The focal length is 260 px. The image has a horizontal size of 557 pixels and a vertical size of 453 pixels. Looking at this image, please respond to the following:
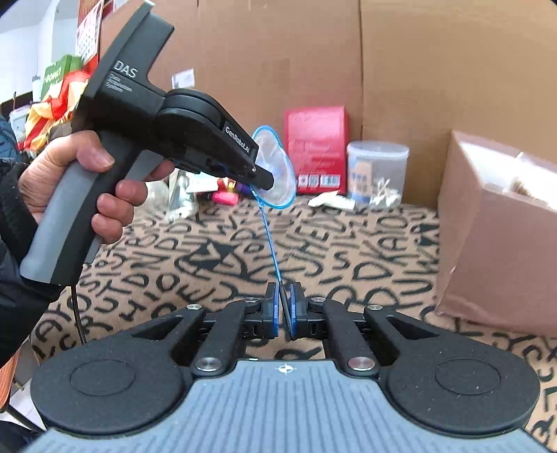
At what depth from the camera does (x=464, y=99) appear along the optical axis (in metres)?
0.288

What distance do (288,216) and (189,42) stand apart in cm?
45.8

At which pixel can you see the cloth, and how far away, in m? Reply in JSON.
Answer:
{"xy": [209, 251], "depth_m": 0.291}

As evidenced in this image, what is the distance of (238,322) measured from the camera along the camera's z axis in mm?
79

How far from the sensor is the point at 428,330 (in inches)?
2.70

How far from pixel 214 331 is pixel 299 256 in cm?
20.4

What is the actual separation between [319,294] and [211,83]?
0.476 metres

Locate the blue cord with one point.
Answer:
(270, 240)

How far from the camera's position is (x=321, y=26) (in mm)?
337

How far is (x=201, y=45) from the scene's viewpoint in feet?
1.435

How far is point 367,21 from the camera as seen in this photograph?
0.300 m

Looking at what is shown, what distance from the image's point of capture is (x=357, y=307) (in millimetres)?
205

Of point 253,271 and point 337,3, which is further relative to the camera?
point 337,3

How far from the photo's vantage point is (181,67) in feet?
1.596

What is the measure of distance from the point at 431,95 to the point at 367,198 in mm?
195

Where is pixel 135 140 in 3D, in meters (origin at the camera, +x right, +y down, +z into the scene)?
(-0.098, -0.055, 0.143)

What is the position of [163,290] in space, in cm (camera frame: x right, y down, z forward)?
(-12.0, 6.3, 22.8)

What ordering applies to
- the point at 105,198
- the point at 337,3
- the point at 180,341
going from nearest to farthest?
the point at 180,341, the point at 105,198, the point at 337,3

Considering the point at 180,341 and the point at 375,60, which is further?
the point at 375,60

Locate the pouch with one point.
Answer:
[277,167]
